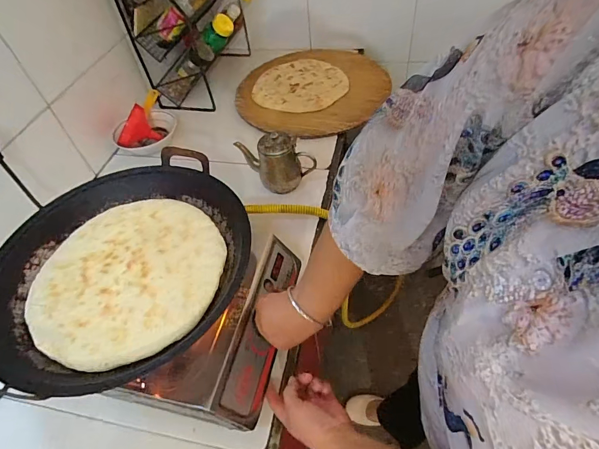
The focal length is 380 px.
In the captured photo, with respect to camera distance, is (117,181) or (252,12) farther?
(252,12)

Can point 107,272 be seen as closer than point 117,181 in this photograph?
Yes

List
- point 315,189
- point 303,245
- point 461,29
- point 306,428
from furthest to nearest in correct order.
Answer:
1. point 461,29
2. point 315,189
3. point 303,245
4. point 306,428

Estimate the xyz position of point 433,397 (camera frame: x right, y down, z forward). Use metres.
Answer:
(0.159, 0.205, 0.450)

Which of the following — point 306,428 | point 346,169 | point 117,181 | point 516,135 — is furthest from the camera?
point 117,181

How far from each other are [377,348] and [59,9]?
1386 mm

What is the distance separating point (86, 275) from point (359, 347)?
1.086 metres

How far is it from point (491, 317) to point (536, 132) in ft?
0.424

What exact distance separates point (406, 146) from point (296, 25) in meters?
1.140

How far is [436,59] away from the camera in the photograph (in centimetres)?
127.4

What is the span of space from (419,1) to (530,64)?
1076mm

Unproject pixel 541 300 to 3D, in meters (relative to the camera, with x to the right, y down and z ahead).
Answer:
(0.151, 0.048, 0.238)

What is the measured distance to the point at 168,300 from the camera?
0.522m

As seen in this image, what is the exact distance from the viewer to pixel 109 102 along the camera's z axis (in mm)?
995

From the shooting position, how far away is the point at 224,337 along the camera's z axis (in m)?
0.550

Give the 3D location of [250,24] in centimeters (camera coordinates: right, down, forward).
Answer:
(-16.2, -66.2, 125.5)

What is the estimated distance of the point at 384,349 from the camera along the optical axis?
4.646 ft

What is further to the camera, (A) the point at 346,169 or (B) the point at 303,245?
(B) the point at 303,245

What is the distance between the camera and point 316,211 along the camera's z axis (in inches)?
30.99

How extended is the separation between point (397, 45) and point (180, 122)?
73.8 centimetres

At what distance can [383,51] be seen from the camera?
125.0 centimetres

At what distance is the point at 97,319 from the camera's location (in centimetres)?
51.8

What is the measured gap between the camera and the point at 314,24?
127.1 cm
